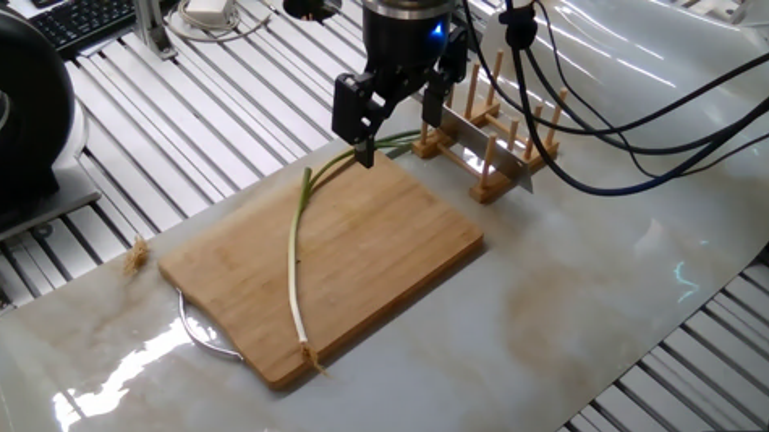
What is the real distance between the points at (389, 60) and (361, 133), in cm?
7.2
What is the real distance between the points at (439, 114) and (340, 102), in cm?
13.1
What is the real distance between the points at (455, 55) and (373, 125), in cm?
10.7
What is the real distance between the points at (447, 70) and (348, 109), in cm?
13.5
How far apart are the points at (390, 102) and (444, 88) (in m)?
0.077
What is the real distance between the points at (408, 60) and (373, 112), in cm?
6.4
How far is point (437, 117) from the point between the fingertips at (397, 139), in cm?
4.7
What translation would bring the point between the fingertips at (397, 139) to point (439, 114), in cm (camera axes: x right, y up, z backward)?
4.2, 2.6, 0.0
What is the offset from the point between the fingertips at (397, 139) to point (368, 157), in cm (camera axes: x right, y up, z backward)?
-2.9, -2.4, 3.3
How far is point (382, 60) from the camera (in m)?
0.633
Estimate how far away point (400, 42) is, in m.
0.614
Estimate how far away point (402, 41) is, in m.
0.613
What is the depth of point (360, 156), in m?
0.705
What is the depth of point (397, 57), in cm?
62.5
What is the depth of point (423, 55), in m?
0.626
